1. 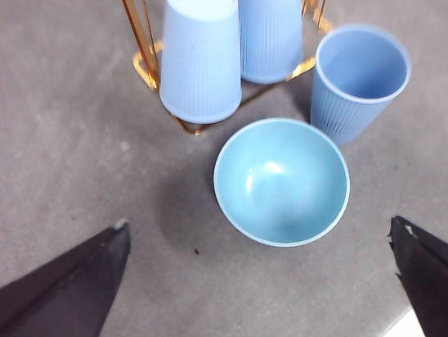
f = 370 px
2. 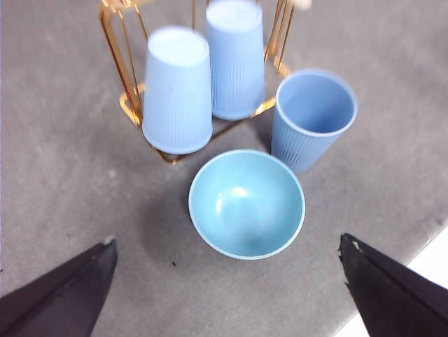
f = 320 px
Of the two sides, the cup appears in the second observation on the right.
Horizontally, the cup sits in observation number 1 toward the right.
